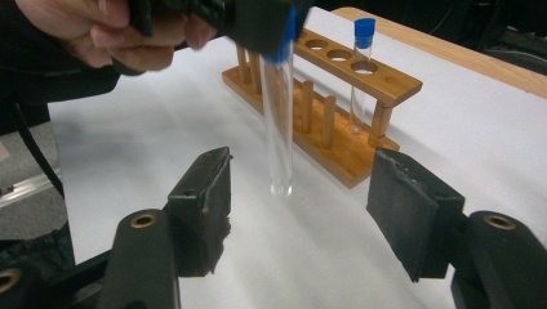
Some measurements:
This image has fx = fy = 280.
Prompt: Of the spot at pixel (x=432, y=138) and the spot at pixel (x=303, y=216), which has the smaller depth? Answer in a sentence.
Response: That's the spot at pixel (x=303, y=216).

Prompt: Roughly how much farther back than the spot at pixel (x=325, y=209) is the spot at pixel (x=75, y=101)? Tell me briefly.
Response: Approximately 14.7 cm.

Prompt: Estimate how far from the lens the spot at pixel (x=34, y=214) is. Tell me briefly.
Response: About 106.8 cm.

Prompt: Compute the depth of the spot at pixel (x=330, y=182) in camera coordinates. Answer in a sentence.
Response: It's 26.4 cm away.

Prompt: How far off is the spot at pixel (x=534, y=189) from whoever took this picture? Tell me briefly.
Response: Approximately 24.4 cm.

